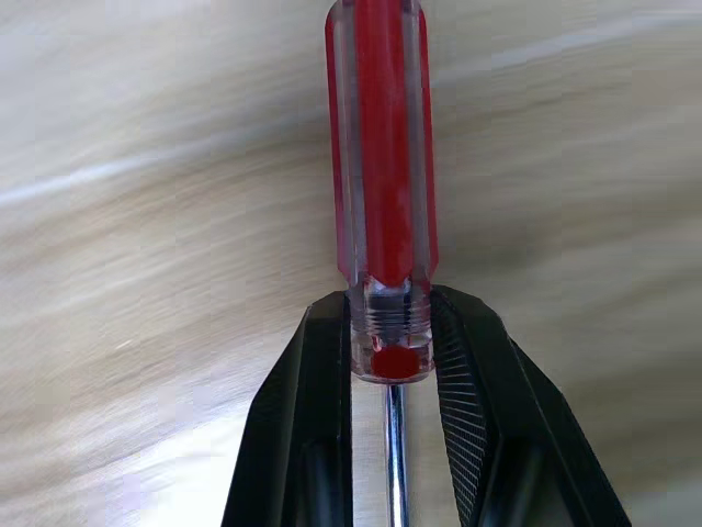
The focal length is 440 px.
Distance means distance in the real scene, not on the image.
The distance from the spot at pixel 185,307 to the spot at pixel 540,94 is 11.9 centimeters.
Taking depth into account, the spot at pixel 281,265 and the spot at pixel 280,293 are 0.8 centimeters apart.
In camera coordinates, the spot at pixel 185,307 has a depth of 12.2 centimeters.
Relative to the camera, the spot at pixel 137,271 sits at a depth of 12.2 centimeters.
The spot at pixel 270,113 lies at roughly 12.3 centimeters from the camera.
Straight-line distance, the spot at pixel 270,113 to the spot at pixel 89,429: 10.4 centimeters.
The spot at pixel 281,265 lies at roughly 12.3 centimeters from the camera.
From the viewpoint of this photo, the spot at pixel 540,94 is 12.4 centimeters away.
